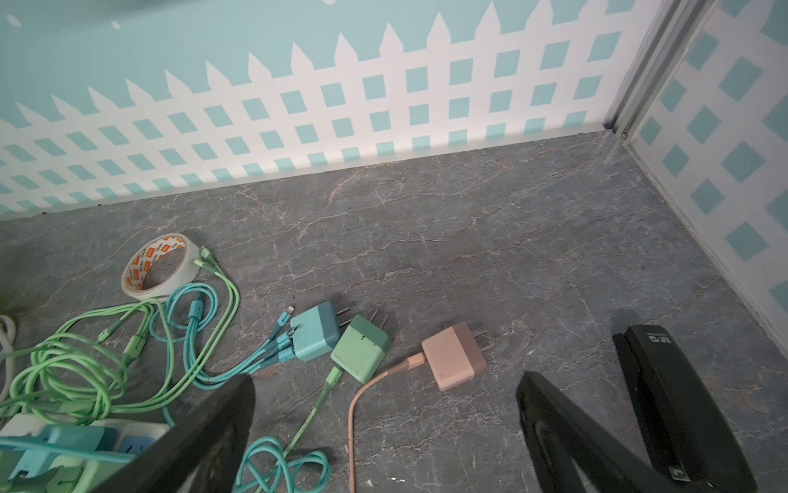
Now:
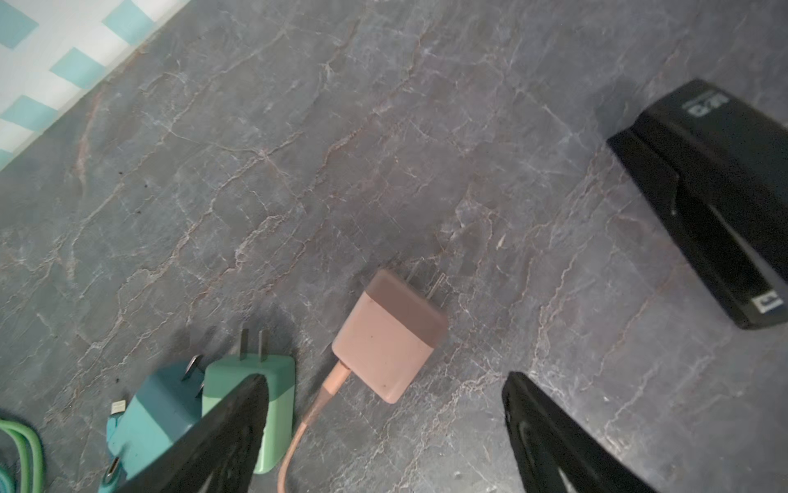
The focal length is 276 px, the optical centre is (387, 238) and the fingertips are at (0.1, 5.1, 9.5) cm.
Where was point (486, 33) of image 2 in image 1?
[564, 249]
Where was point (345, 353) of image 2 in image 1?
[428, 348]
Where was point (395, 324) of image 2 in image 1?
[461, 349]
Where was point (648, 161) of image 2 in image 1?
[628, 356]
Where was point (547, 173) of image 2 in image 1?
[571, 333]
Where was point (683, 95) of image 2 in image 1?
[650, 329]
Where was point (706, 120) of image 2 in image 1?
[655, 344]
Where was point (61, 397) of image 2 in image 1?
[262, 288]
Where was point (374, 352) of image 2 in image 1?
[444, 356]
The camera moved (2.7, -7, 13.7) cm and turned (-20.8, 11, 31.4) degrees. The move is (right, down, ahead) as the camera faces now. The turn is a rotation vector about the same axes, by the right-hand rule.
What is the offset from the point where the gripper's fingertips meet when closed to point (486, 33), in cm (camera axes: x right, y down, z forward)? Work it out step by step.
Same point in image 1: (564, 249)
Lens distortion: small, but non-square pixels can throw off triangulation
Depth by eye ≈ 17.1 cm
Right of the camera ≈ 6.2 cm
Down from the camera ≈ -11.8 cm
Offset = (right, down, depth) − fingertips = (6.2, -11.8, 17.1) − (0.1, 5.1, 9.5) = (6.1, -16.9, 7.6) cm
Would the fingertips close on that exact spot? no
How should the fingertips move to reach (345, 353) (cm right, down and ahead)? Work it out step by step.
Same point in image 1: (428, 348)
Lens distortion: small
Corrected for the turn = (428, 348) rotated by (20.8, -11, -31.4) degrees = (397, 225)
Parallax in y = 225 − 353 = -128 px
Pixels from centre = 225 − 238 = -13 px
Depth = (focal length × move down − pixels from centre × move ahead) ÷ parallax = (276 × (-7) − (-13) × 13.7) ÷ (-128) = (-1932 − (-178.1)) ÷ (-128) = -1753.9 ÷ (-128) = 13.7 cm
Right of the camera ≈ -2.1 cm
Down from the camera ≈ 5.3 cm
Offset = (right, down, depth) − fingertips = (-2.1, 5.3, 13.7) − (0.1, 5.1, 9.5) = (-2.2, 0.2, 4.2) cm
Would the fingertips close on that exact spot? no
